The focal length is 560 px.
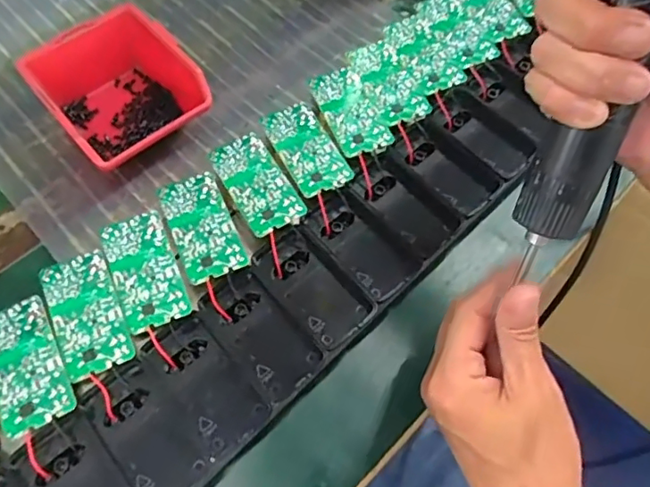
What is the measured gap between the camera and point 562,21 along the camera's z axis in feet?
0.86

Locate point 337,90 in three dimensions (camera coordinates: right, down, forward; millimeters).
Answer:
(9, -118, 428)

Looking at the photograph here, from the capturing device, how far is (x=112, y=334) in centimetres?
33.3

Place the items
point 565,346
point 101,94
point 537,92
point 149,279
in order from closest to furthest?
point 537,92 < point 149,279 < point 101,94 < point 565,346

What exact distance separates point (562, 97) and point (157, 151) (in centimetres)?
32.3

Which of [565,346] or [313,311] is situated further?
[565,346]

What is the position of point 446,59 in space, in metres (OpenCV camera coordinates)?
(0.097, -0.148, 0.451)

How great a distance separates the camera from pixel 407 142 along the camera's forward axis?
43.1cm

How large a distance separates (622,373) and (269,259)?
0.44 metres

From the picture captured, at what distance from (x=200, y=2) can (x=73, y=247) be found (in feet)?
0.95

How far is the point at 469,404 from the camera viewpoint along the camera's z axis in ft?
1.00

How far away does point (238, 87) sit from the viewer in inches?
20.14

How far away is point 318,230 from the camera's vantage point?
0.41m

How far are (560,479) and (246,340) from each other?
0.610 feet

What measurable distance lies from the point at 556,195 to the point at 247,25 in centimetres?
36.9

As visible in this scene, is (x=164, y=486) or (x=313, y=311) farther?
(x=313, y=311)

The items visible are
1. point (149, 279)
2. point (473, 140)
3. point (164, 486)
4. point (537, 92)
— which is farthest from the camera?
point (473, 140)

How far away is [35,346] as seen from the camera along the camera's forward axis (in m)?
0.32

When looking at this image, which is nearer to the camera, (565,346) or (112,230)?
(112,230)

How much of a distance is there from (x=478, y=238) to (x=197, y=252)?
0.764ft

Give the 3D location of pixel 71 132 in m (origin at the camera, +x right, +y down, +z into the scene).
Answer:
(-0.190, -0.083, 0.402)

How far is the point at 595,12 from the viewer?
0.25 meters

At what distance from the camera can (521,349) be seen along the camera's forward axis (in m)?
0.31
